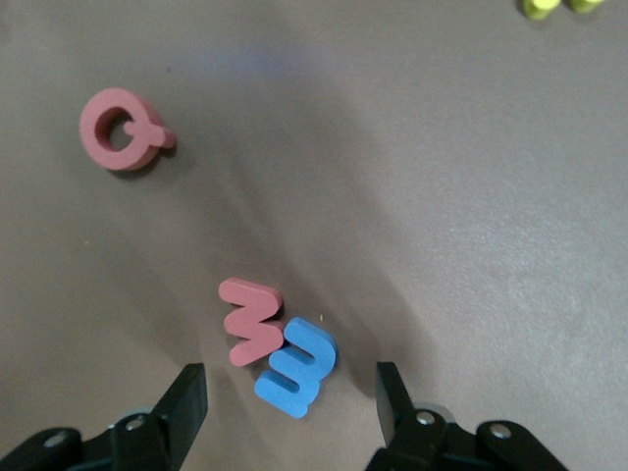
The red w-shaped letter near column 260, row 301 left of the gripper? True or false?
true
